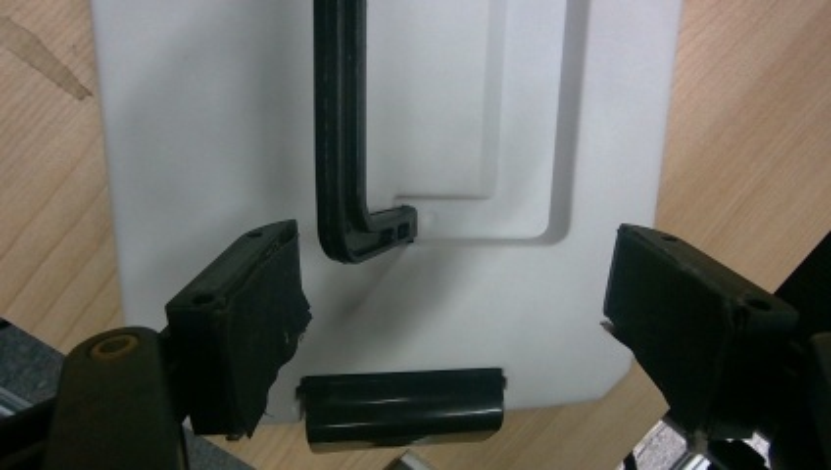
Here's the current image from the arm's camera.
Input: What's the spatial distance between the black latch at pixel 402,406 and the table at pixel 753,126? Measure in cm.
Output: Approx. 18 centimeters
